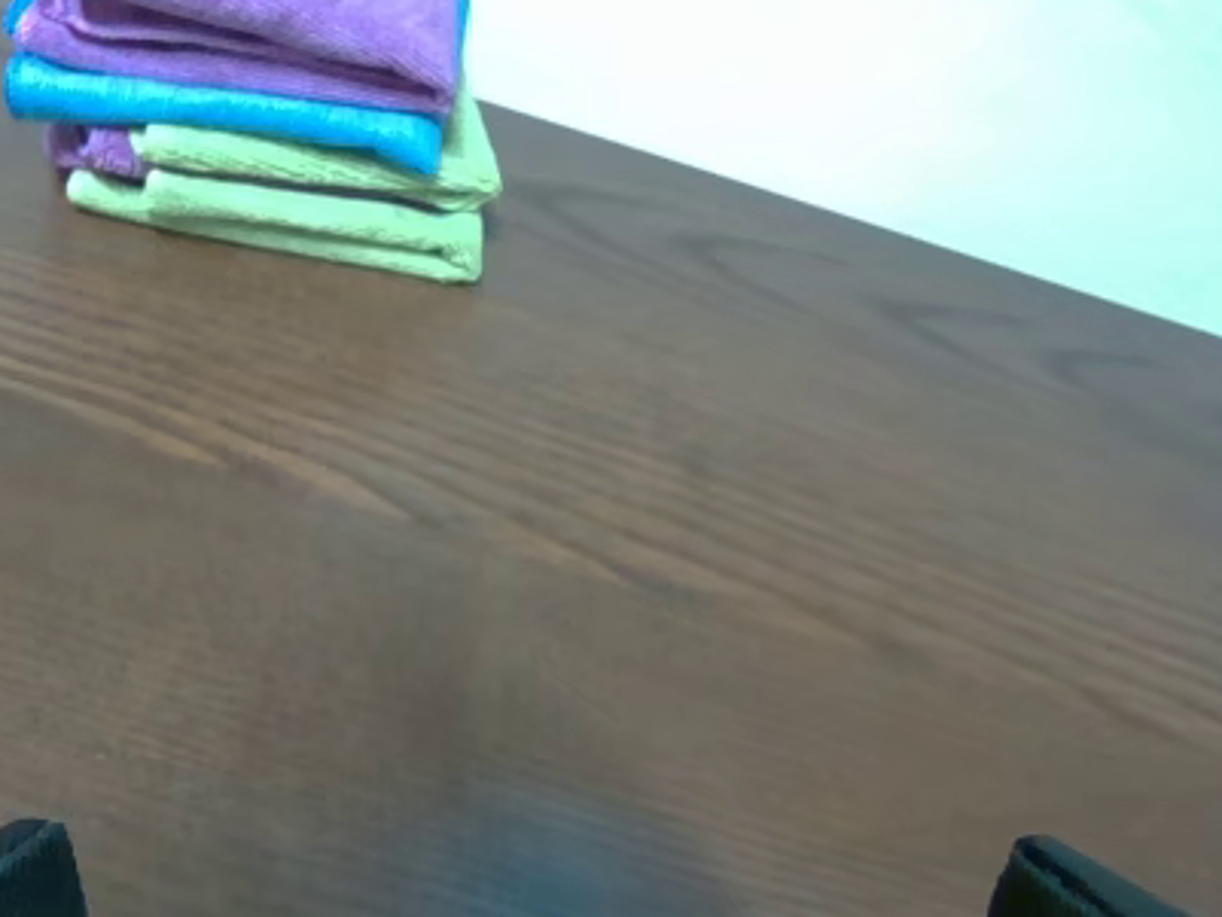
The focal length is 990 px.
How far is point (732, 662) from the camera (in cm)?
31.2
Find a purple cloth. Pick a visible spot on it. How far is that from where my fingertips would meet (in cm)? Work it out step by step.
Where the fingertips would meet: pixel (519, 880), depth ~ 9.5 cm
Purple cloth: pixel (342, 41), depth ~ 35.2 cm
Forward = object depth - fingertip depth = 35.2 - 9.5 = 25.7 cm
Right of the fingertips ~ -6.6 cm
Down from the fingertips ~ -20.9 cm
Straight-line distance = sqrt(forward**2 + right**2 + down**2) = sqrt(25.7**2 + (-6.6)**2 + (-20.9)**2) = 33.8 cm
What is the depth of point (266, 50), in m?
0.359
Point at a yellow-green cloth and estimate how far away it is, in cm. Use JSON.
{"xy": [205, 150], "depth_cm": 37.0}
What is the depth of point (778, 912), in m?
0.254
